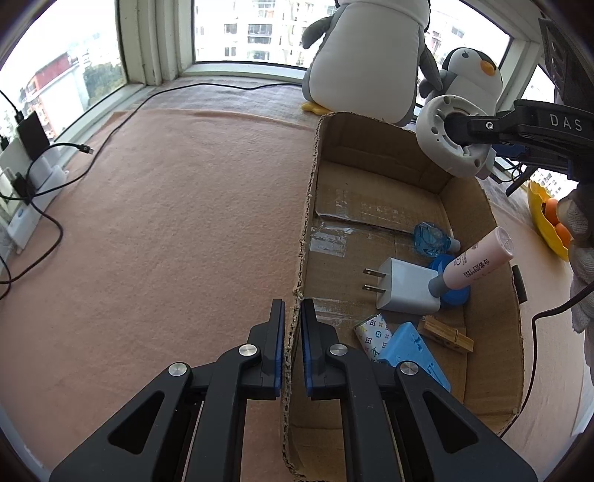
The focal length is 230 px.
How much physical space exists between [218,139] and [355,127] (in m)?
0.155

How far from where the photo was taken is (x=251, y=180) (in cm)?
21.0

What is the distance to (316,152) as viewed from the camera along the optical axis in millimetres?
143

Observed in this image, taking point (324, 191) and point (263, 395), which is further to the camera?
point (324, 191)

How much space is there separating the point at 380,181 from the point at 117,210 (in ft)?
0.903

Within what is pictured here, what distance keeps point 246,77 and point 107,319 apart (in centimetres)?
46.1

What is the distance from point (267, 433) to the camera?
0.358ft

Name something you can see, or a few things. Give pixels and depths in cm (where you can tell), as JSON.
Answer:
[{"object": "blue round lid", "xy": [455, 291]}, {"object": "patterned packet", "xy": [373, 336], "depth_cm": 13.2}, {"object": "white charger", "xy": [405, 287], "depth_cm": 14.3}, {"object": "pink blanket", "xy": [167, 223], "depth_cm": 17.6}, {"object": "cardboard box", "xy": [371, 185], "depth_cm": 22.0}, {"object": "small blue bottle", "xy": [431, 237], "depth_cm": 18.0}]

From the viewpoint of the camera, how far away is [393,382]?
0.062 m

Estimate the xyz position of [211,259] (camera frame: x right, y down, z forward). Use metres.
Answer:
(-0.062, 0.010, 0.165)

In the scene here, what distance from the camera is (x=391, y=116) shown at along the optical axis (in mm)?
280

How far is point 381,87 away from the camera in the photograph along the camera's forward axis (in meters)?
0.243

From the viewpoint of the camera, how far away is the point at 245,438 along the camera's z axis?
0.346 ft

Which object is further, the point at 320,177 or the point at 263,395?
the point at 320,177

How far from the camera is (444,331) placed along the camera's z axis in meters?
0.136

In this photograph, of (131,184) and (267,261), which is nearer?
(267,261)

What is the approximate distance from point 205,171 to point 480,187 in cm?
27.9

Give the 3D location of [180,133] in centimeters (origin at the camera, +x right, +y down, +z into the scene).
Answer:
(-14.5, -14.6, 24.2)
